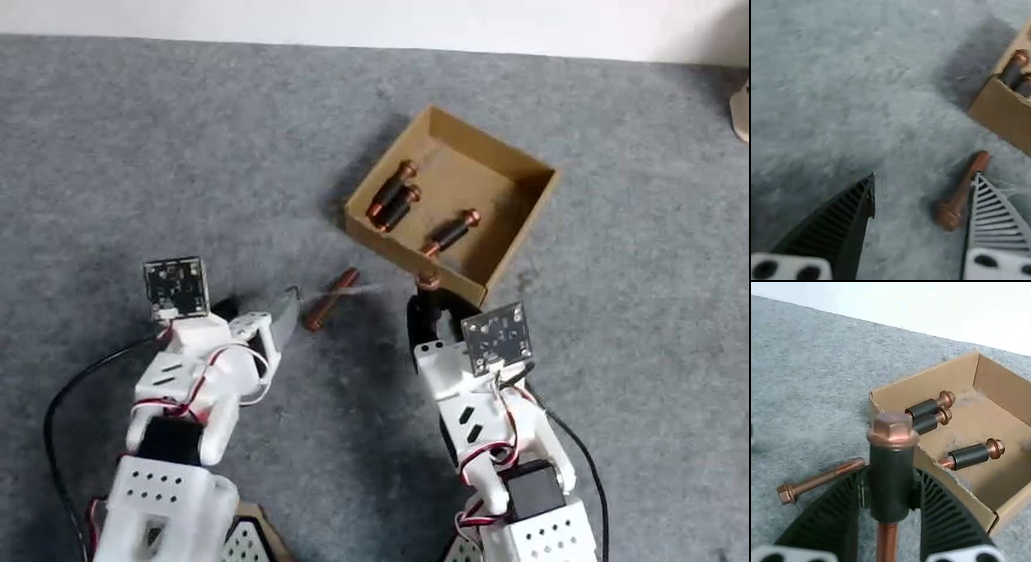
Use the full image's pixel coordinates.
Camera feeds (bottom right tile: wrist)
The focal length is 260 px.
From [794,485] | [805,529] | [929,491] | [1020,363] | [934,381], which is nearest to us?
[805,529]

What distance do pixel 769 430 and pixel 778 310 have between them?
0.35m

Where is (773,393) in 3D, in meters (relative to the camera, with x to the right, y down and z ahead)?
(-0.144, -0.035, 0.333)

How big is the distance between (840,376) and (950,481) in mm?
240

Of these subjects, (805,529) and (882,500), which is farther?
(882,500)

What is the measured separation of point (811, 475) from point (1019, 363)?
0.36m

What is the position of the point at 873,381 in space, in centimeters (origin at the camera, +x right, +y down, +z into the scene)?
(-2.4, -5.6, 36.5)

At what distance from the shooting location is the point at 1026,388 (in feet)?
0.93

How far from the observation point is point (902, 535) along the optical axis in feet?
0.68

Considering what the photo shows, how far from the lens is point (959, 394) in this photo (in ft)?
1.12

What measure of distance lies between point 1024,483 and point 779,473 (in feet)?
0.75

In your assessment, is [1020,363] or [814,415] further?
[1020,363]

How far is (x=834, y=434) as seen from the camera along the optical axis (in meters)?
0.28

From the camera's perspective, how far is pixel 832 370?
381 mm

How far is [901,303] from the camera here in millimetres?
463

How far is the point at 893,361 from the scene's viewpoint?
410mm

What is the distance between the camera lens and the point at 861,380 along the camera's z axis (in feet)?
1.20
